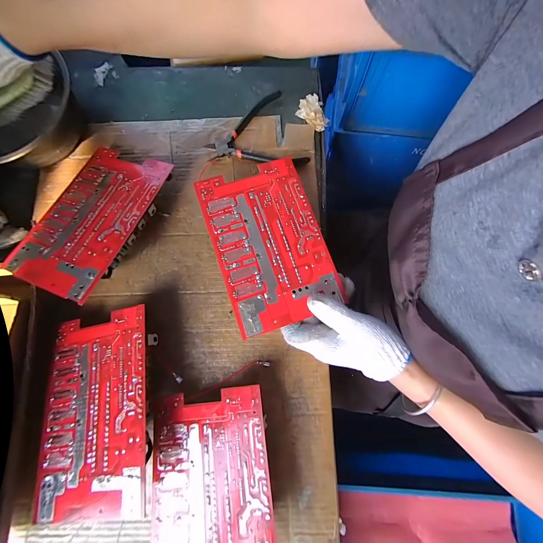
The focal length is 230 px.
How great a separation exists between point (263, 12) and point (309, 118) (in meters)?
0.17

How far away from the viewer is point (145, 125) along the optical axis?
0.36 meters

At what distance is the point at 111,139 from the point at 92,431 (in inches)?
15.19

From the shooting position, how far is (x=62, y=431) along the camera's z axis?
251 mm

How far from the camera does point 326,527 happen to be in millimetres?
261

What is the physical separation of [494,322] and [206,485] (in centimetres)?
29.8

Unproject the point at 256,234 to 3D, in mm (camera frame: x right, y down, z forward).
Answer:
(-18, -45, 282)

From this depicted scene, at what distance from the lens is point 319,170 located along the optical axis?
34.9 centimetres

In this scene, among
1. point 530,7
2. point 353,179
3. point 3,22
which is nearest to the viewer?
point 530,7

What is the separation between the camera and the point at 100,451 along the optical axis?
0.773ft

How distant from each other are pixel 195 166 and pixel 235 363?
28.5 cm

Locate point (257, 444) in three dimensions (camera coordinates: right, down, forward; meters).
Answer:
(-0.014, 0.177, 0.241)

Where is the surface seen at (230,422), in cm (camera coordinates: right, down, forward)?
(-4.4, 16.2, 25.2)

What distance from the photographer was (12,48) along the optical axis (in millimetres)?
206

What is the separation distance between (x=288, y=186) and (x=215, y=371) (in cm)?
25.3

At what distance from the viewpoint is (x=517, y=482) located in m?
0.21

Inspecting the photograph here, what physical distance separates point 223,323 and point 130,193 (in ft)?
0.67

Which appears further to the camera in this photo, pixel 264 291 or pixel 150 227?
pixel 150 227

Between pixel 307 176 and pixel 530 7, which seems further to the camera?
pixel 307 176

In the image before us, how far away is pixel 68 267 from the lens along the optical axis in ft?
0.87

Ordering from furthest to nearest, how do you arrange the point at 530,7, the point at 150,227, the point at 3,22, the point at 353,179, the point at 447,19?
the point at 353,179 > the point at 150,227 > the point at 3,22 > the point at 447,19 > the point at 530,7

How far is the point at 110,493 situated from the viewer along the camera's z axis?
8.75 inches
